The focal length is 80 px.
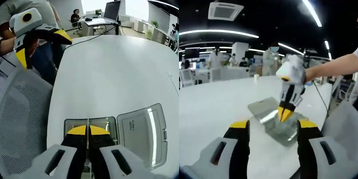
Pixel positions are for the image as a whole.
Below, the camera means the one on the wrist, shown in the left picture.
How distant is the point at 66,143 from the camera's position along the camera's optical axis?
61 millimetres

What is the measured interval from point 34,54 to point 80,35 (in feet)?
9.08

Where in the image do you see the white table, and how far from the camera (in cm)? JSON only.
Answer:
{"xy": [120, 71], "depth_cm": 28.9}

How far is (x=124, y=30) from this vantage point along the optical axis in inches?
106.72

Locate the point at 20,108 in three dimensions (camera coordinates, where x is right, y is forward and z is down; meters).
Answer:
(-0.210, 0.165, 0.059)

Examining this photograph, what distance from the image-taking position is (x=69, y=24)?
121.23 inches

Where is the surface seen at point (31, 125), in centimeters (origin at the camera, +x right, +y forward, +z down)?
(-18.2, 18.2, 11.4)

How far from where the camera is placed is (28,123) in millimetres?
173

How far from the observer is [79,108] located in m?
0.23

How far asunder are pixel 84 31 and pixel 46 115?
2.29 m

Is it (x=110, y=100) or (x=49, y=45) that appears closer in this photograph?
(x=110, y=100)

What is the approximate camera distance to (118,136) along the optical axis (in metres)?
0.13

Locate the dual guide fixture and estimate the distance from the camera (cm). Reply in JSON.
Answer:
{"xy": [71, 123], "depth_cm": 16.3}

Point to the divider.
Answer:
(87, 123)

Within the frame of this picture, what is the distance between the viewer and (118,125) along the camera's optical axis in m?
0.15

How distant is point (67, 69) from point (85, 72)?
0.08 metres

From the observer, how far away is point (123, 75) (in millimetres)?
278

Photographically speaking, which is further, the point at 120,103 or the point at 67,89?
the point at 67,89

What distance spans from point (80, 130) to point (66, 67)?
301 millimetres
